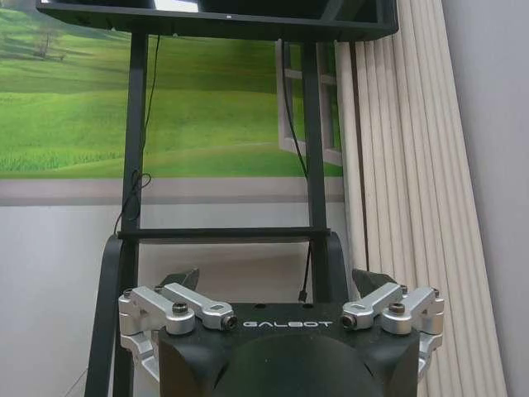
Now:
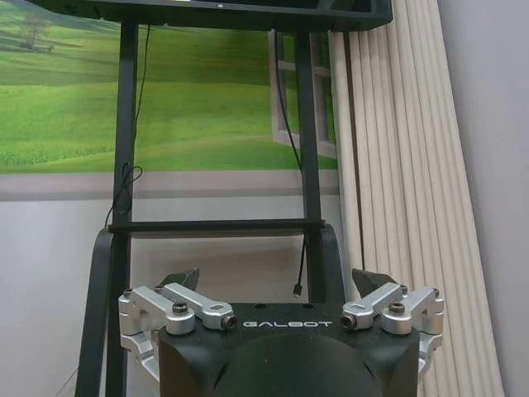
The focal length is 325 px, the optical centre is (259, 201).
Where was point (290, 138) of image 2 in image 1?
[296, 145]
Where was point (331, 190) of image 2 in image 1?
[336, 197]
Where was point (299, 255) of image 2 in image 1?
[304, 261]
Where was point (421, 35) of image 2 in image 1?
[427, 45]
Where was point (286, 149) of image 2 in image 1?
[292, 156]
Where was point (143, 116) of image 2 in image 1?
[152, 123]
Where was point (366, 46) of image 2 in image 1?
[372, 55]
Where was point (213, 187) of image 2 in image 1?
[220, 193]
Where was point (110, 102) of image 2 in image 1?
[119, 109]
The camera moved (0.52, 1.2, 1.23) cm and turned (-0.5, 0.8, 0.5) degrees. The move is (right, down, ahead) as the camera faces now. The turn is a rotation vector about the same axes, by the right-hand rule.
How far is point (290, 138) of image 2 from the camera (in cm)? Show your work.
Same point in image 1: (296, 145)
Lens distortion: small
Without the rotation = (296, 145) rotated by (0.5, -0.8, -0.5) degrees = (291, 142)
Shift in y = 142 - 138 = 4 px, too small to triangulate
Estimated depth: about 106.0 cm
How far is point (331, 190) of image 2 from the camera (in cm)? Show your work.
Same point in image 1: (336, 197)
Lens distortion: small
Without the rotation = (336, 197) rotated by (0.5, -0.8, -0.5) degrees = (331, 194)
Shift in y = 194 - 190 = 4 px, too small to triangulate
Estimated depth: about 104.7 cm
